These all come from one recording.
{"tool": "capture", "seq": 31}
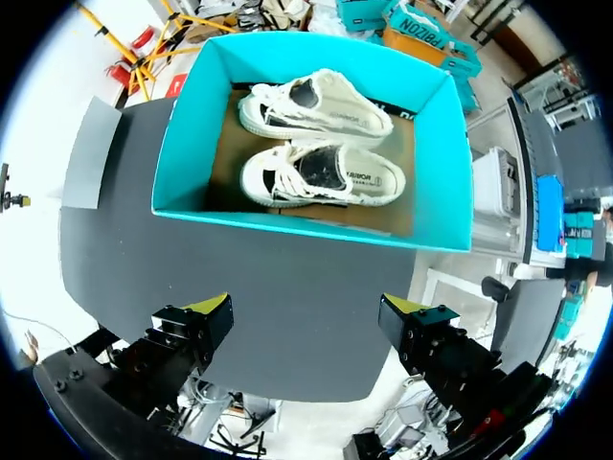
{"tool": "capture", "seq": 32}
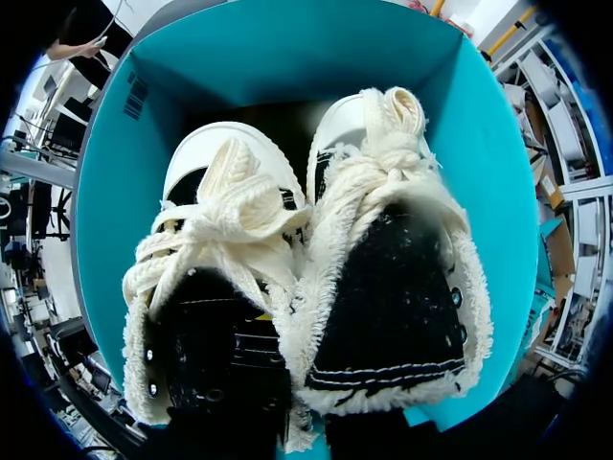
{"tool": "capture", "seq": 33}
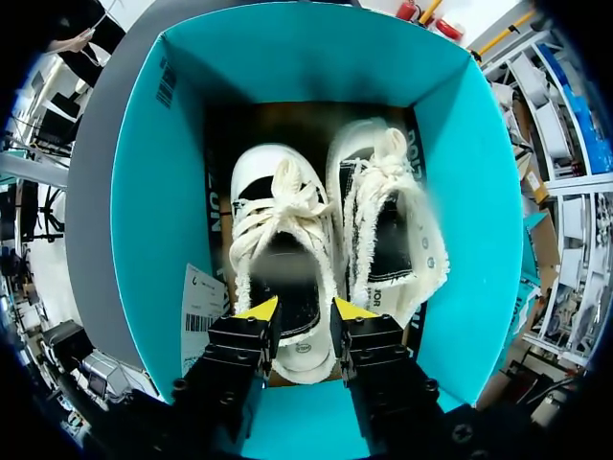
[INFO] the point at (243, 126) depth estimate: 21 cm.
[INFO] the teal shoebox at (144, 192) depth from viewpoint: 9 cm.
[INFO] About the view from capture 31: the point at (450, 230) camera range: 24 cm.
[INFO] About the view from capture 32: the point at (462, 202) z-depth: 13 cm.
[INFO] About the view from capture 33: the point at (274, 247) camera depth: 14 cm.
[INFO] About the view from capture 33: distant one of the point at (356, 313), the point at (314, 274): The point at (314, 274).
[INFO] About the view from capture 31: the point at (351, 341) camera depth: 36 cm.
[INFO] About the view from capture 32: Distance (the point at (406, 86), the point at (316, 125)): 12 cm.
